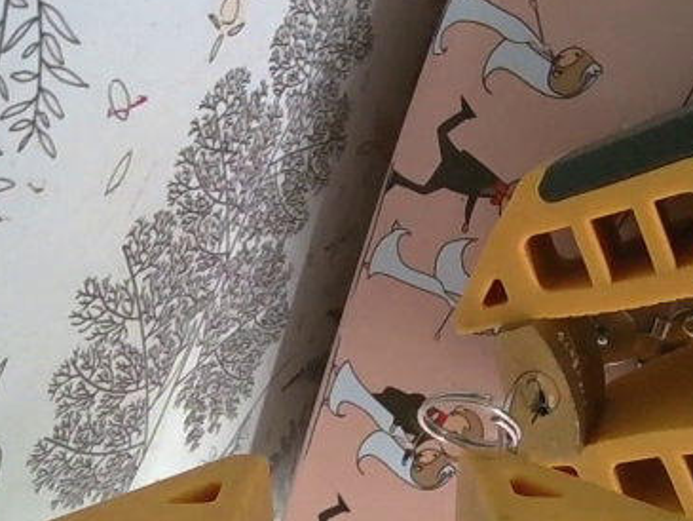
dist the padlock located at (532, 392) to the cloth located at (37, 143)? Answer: 90 mm
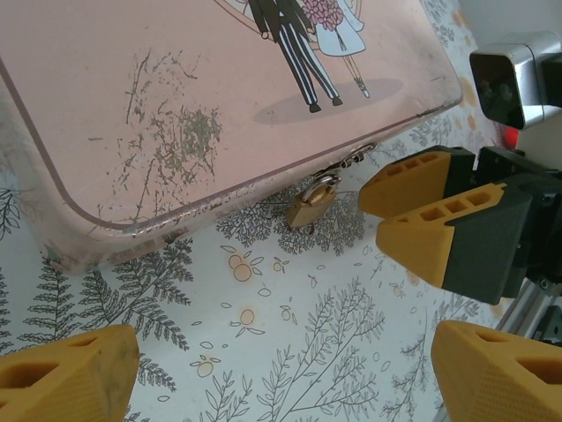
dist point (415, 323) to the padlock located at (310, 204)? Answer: 152 mm
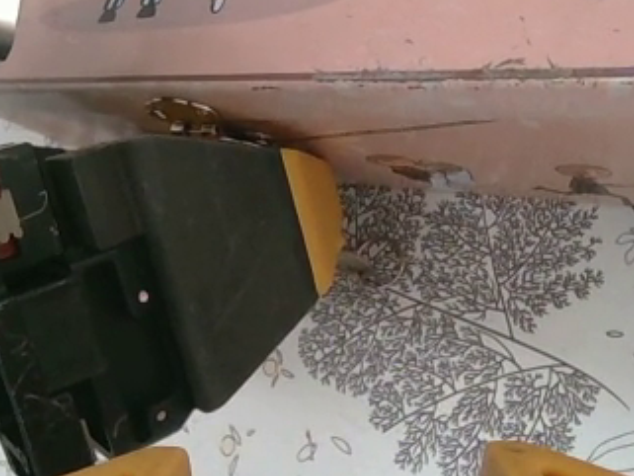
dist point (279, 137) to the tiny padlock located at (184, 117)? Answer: 25 mm
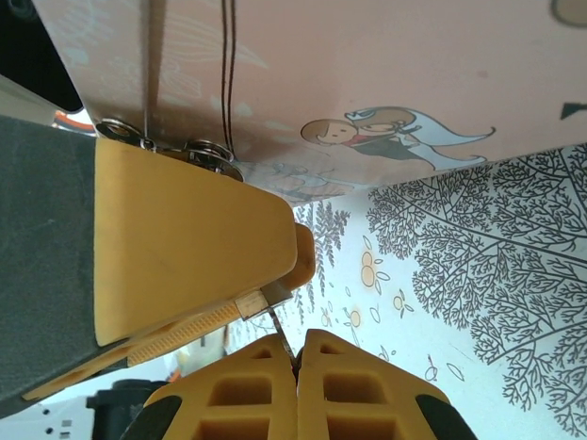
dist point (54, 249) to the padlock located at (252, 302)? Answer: 39 mm
